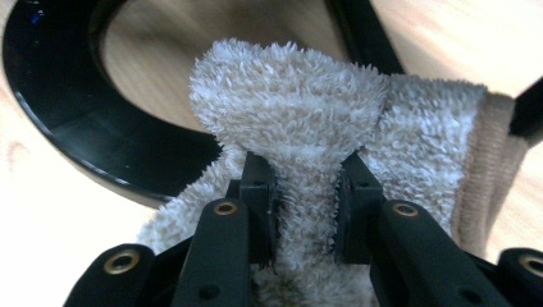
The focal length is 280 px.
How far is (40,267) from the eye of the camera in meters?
0.11

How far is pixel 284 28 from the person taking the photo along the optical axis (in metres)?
0.21

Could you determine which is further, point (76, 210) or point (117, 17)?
point (117, 17)

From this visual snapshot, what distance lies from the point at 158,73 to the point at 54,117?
0.06 metres

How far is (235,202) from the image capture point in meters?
0.07

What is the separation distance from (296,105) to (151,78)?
0.11 m

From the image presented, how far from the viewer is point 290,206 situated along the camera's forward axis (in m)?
0.09

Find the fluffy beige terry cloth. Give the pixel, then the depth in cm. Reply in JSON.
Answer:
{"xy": [301, 101], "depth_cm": 9.1}

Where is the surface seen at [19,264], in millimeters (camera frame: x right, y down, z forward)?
(-98, 43, 108)

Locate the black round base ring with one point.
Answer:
(71, 128)

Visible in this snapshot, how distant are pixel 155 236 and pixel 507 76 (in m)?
0.26

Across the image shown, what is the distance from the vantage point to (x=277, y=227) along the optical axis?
0.09 meters

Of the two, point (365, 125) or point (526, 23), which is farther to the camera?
point (526, 23)

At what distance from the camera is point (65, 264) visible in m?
0.11

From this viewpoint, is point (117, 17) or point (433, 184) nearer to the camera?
point (433, 184)

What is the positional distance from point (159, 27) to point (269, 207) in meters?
0.17

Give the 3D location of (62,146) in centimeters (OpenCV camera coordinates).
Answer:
(-9.6, -0.3, 12.6)

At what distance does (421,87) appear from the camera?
10.4 cm

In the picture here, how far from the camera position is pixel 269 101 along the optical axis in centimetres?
9.2
